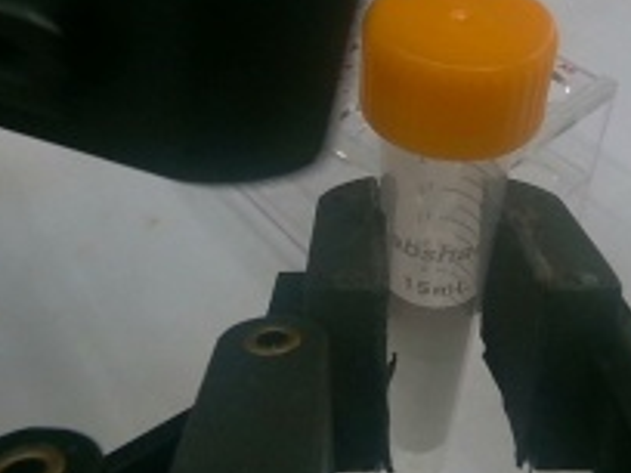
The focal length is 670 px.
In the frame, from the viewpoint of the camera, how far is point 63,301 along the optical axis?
257 mm

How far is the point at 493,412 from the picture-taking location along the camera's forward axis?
20.8cm

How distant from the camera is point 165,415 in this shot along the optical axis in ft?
0.728

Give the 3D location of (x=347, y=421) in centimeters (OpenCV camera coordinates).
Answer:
(0.4, 2.2, 7.8)

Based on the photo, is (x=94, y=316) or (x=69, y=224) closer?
(x=94, y=316)

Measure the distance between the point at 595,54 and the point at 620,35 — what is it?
0.021m

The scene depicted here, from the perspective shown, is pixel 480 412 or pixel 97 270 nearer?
pixel 480 412

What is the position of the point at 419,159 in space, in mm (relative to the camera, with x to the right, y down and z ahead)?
(11, -8, 68)

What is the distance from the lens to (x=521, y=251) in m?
0.078

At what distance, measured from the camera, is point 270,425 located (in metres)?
0.061

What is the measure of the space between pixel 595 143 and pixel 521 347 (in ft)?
0.731

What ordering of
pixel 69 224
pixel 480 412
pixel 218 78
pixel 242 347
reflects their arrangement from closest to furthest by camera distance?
1. pixel 218 78
2. pixel 242 347
3. pixel 480 412
4. pixel 69 224

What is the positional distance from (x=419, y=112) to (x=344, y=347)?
1.13 inches

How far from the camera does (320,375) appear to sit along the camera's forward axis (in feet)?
0.221

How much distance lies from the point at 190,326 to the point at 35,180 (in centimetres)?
10.9

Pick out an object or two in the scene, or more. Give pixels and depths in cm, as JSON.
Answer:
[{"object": "orange screw cap", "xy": [459, 60], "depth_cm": 5.8}]

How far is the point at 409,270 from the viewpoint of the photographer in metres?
0.080

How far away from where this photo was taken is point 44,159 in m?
0.309
